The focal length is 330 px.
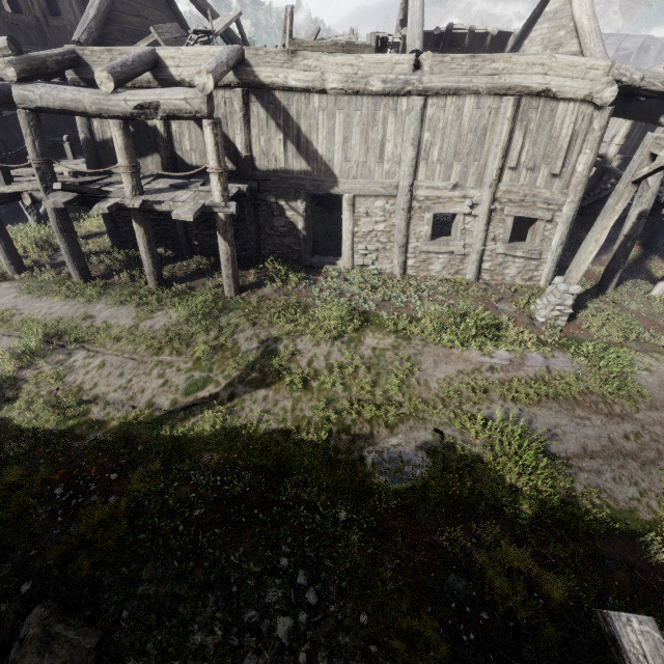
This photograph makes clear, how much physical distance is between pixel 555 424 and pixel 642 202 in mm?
7624

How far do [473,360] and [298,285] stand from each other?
5.56 m

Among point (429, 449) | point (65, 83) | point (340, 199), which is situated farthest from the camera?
point (340, 199)

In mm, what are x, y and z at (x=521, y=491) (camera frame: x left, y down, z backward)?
(-3282, 2760, -5754)

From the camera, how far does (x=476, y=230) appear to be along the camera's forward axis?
10.4m

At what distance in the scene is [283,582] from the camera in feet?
15.5

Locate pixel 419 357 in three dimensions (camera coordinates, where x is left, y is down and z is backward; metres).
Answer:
(-2.15, 0.62, -8.14)

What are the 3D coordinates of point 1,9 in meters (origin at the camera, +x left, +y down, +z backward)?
(11.31, -11.02, -11.36)

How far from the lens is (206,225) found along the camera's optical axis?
11.2 m

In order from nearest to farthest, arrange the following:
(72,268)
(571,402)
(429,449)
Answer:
(429,449) < (571,402) < (72,268)

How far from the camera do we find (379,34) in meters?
8.95

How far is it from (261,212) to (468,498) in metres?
9.62

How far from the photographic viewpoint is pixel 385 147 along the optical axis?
9.41m

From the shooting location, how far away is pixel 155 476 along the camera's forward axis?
5734 mm

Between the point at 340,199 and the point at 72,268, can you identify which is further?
the point at 340,199

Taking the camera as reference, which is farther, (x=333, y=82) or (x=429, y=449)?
(x=333, y=82)

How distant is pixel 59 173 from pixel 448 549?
14574 mm

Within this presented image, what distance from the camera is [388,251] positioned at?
1110 centimetres

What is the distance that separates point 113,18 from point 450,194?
11815 mm

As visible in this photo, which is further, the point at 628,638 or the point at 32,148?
the point at 32,148

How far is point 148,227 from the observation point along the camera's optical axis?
9156 mm

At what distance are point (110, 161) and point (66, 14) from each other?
386 inches

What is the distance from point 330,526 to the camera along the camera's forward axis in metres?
5.30
